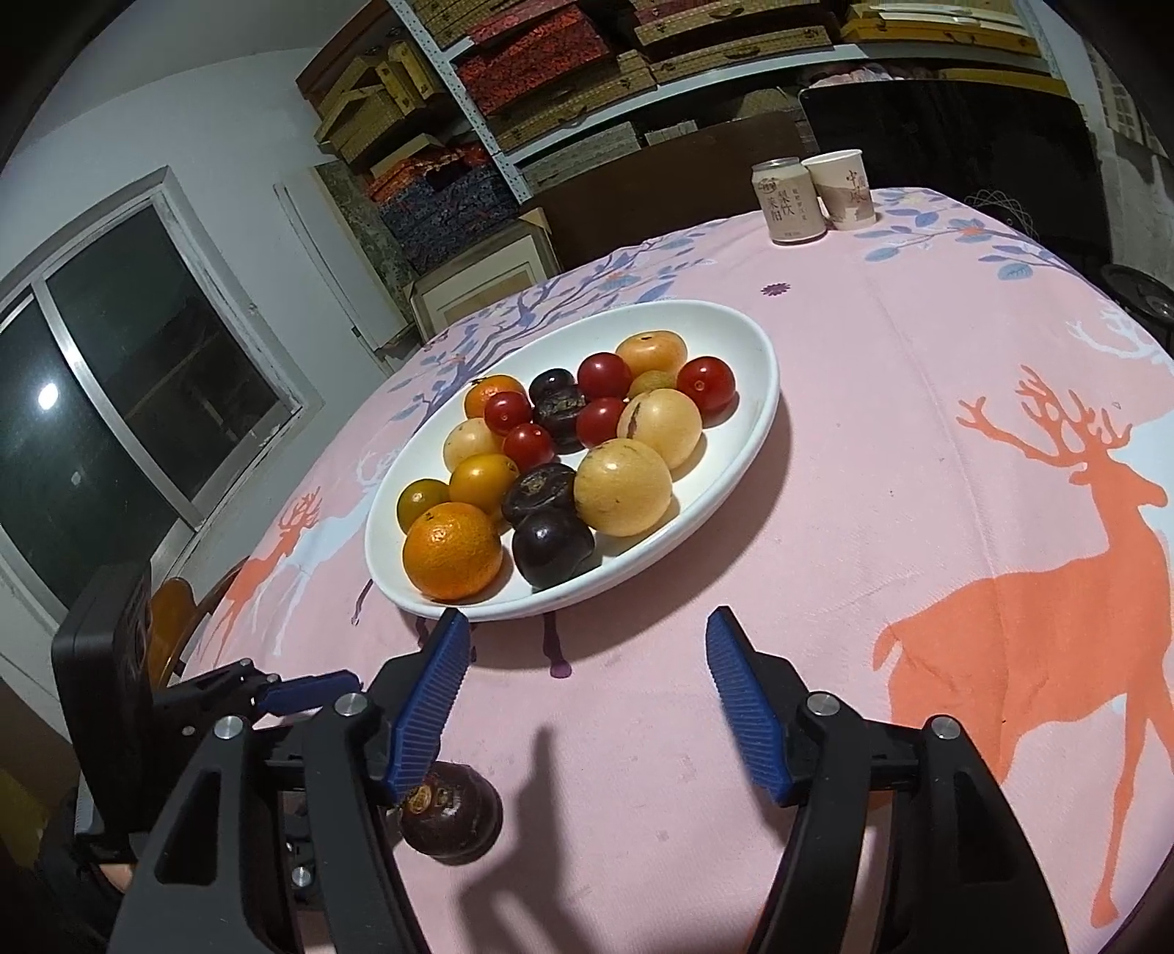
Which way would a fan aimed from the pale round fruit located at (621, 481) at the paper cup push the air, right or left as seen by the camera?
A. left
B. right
B.
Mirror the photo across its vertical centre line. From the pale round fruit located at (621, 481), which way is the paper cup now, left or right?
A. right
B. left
B.
